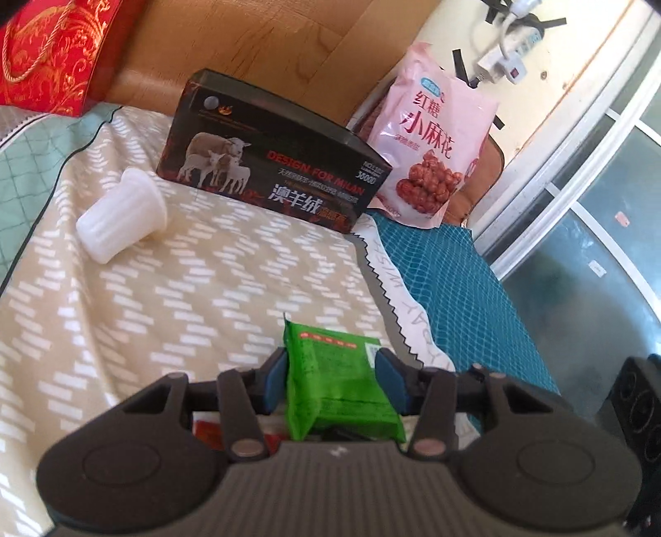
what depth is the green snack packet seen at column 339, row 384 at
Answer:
0.138 m.
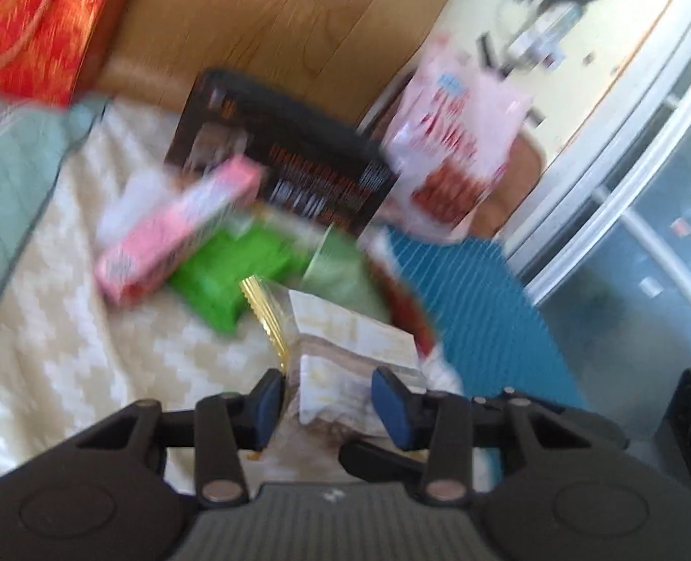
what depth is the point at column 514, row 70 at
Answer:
0.487 m.
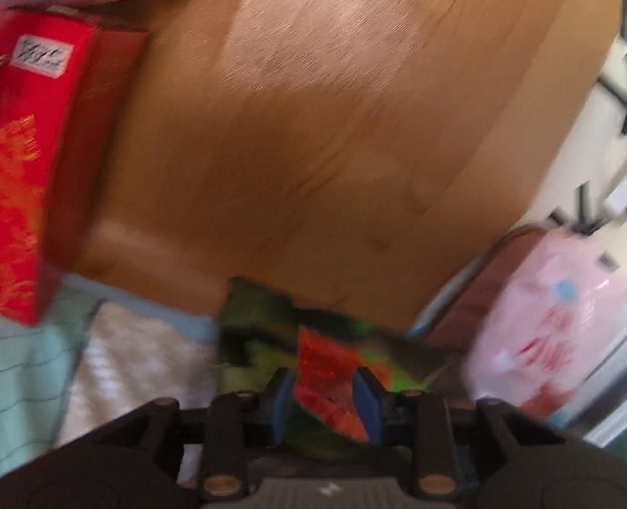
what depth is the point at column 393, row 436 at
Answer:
0.095 m.
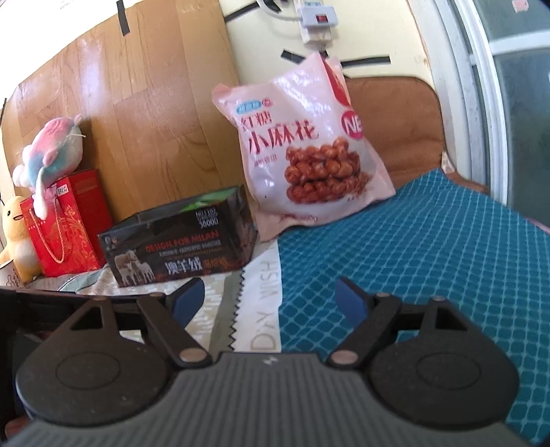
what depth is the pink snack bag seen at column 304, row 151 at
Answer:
0.313 m.
